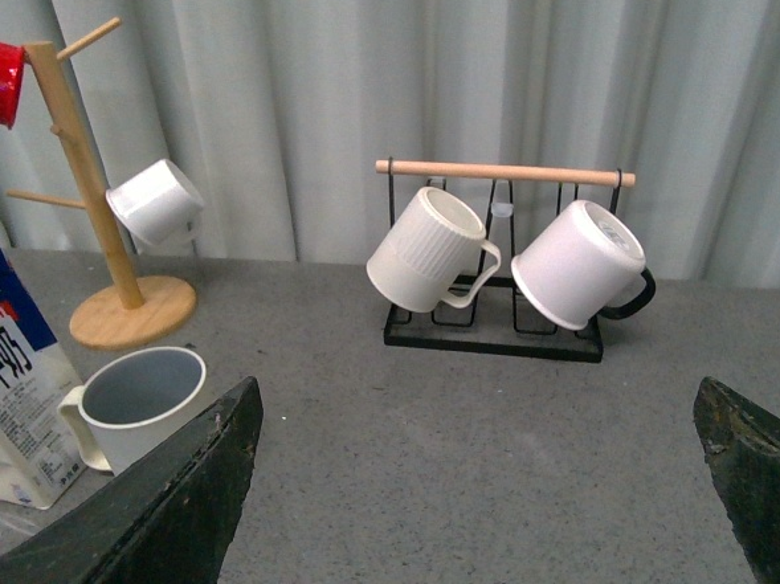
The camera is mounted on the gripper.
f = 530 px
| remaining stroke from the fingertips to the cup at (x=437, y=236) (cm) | 34.5 |
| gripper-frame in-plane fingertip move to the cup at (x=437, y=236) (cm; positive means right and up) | [0.2, -13.7] |
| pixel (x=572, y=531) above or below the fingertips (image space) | below |
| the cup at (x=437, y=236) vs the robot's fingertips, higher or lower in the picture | higher |
